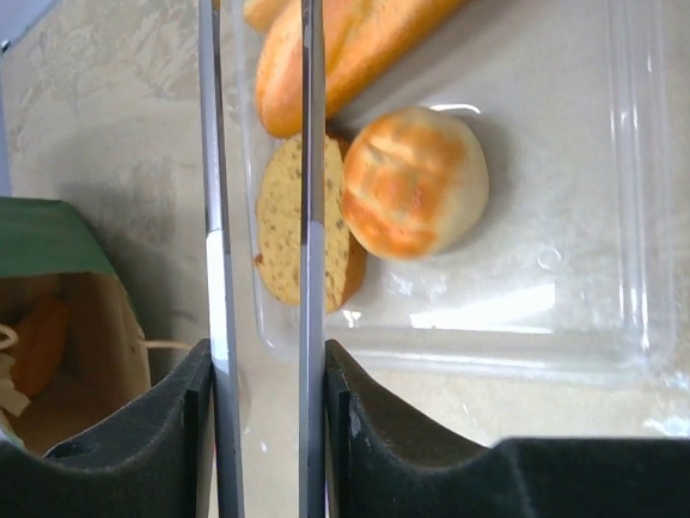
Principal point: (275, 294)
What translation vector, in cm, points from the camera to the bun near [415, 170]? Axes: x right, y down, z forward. (6.8, -6.0, 25.0)
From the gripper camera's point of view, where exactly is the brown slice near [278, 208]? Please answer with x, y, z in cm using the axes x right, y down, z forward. (0.2, -5.6, 34.2)
